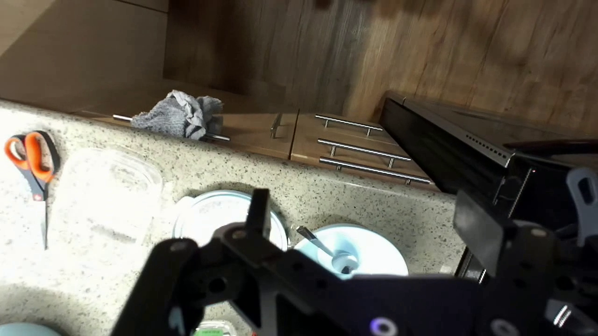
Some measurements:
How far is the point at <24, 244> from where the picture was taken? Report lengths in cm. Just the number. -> 58
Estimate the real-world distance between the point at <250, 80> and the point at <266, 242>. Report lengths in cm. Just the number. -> 128
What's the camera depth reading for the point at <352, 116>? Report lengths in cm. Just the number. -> 136
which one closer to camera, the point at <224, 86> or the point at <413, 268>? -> point at <413, 268>
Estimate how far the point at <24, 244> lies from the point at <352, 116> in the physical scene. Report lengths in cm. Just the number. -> 109
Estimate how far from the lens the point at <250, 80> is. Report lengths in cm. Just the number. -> 132
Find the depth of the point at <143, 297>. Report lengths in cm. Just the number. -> 9
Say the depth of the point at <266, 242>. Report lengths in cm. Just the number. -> 11
